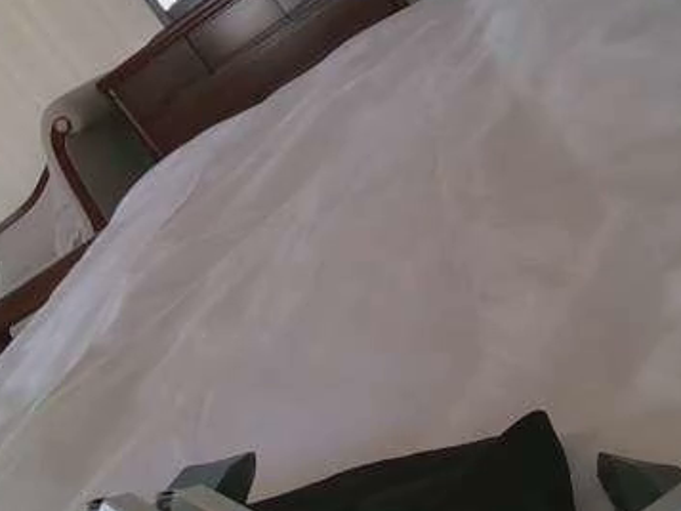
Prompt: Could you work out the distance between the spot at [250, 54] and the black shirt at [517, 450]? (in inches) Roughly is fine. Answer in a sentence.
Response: The segment joining the spot at [250, 54] and the black shirt at [517, 450] has a length of 110 inches.

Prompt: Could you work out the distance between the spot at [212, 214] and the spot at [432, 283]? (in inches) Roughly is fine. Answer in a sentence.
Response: The segment joining the spot at [212, 214] and the spot at [432, 283] has a length of 17 inches.

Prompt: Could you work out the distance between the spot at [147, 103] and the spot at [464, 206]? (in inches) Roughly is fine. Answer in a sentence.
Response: The segment joining the spot at [147, 103] and the spot at [464, 206] has a length of 108 inches.

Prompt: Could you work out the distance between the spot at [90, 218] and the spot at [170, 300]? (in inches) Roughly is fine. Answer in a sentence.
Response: The segment joining the spot at [90, 218] and the spot at [170, 300] has a length of 96 inches.

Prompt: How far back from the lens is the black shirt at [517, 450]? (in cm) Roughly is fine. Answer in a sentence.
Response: From where the picture was taken, the black shirt at [517, 450] is about 22 centimeters away.

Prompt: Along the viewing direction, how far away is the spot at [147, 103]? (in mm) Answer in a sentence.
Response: The spot at [147, 103] appears at a camera distance of 2955 millimeters.

